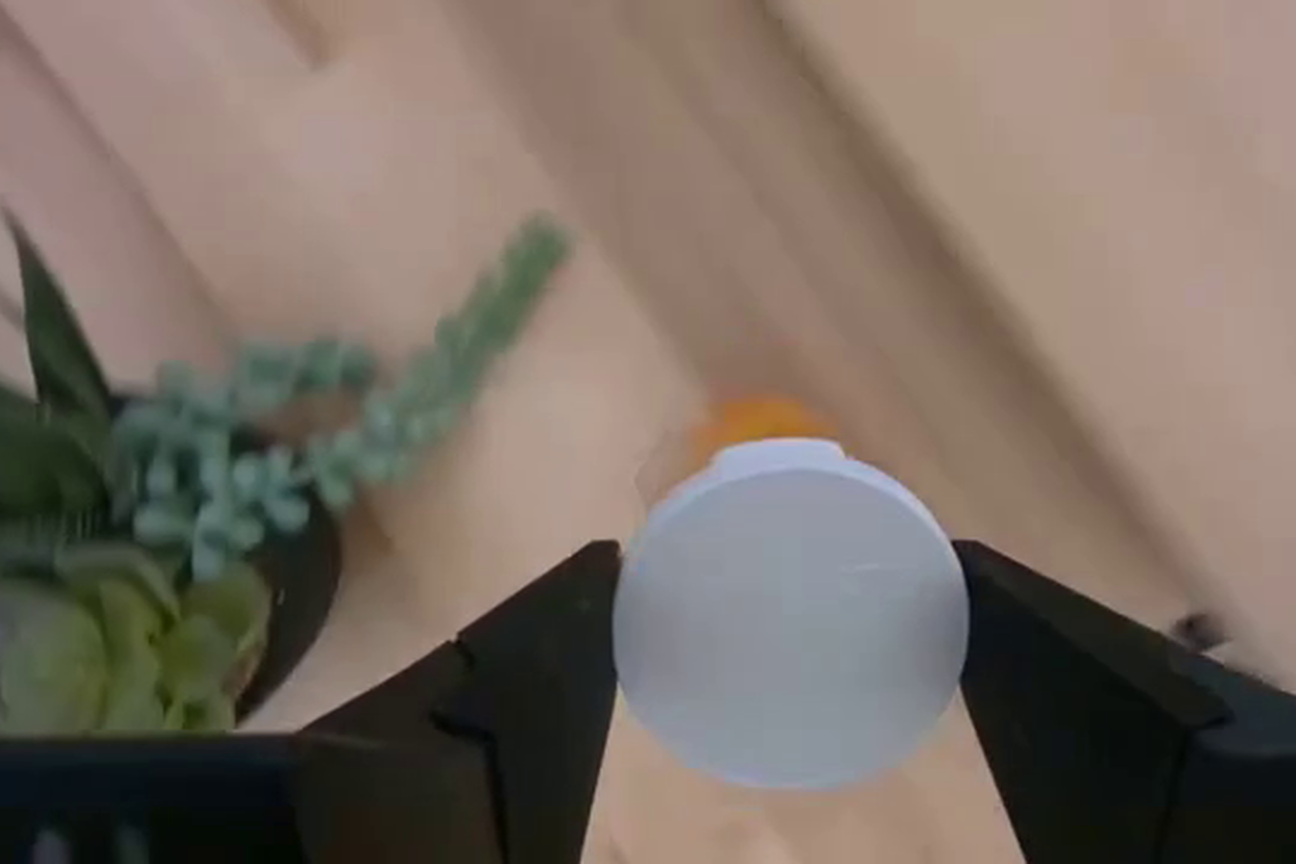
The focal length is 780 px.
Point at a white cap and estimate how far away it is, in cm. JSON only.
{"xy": [790, 613], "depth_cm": 9.6}
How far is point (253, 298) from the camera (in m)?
0.254
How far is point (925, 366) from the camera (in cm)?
23.9
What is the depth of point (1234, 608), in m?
0.195
